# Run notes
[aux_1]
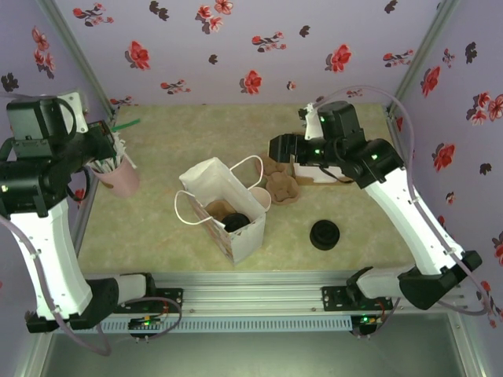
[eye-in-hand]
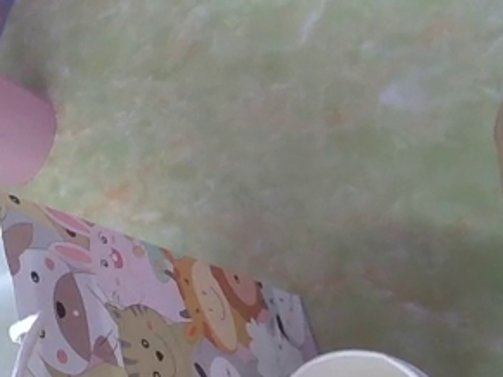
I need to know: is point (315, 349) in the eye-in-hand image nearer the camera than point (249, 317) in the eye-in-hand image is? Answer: no
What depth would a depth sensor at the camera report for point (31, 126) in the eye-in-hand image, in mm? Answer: Somewhere near 626 millimeters.
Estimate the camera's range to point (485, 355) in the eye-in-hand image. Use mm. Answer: 402 millimeters.
